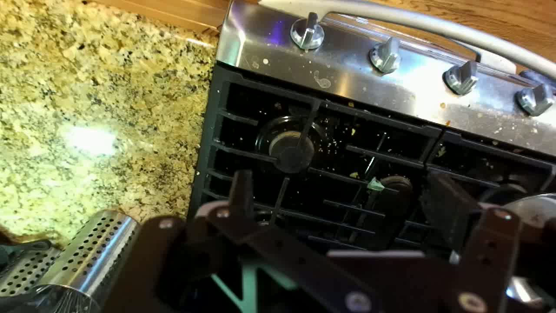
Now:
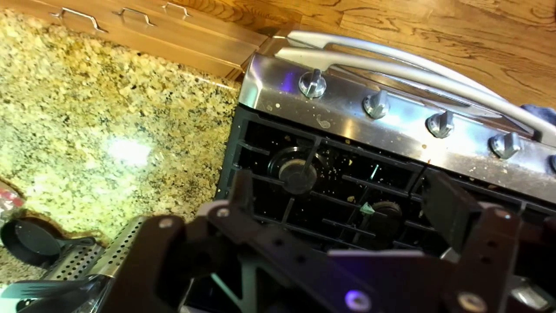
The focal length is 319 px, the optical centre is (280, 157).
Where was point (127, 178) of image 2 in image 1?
[83, 164]
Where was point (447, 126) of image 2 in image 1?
[472, 78]
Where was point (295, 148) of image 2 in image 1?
[287, 118]
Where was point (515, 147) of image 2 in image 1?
[549, 100]
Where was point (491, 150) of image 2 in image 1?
[519, 107]
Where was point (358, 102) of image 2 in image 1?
[363, 54]
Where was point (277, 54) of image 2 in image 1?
[261, 2]
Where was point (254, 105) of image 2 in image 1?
[237, 62]
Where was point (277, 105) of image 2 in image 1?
[265, 61]
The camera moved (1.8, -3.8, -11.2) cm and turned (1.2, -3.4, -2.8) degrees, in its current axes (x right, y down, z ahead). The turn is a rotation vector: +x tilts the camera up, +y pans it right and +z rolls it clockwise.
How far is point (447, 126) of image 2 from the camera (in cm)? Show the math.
Same point in image 1: (472, 78)
Lens distortion: small
Without the rotation = (472, 78) rotated by (-1.2, 3.4, 2.8) degrees = (501, 92)
Parallax in x = 501 - 447 = 54 px
Pixels from centre = 501 - 280 = 221 px
Depth = (focal length * move right - pixels from centre * move ahead) / parallax = (319 * 1.8 - 221 * (-11.2)) / 54 = (574.2 - (-2475.2)) / 54 = 3049.4 / 54 = 56.5 cm
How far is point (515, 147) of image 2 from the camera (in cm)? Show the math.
Same point in image 1: (549, 100)
Lens distortion: small
Without the rotation = (549, 100) rotated by (-1.2, 3.4, 2.8) degrees = (585, 118)
Parallax in x = 585 - 515 = 70 px
Pixels from centre = 585 - 280 = 305 px
Depth = (focal length * move right - pixels from centre * move ahead) / parallax = (319 * 1.8 - 305 * (-11.2)) / 70 = (574.2 - (-3416)) / 70 = 3990.2 / 70 = 57.0 cm
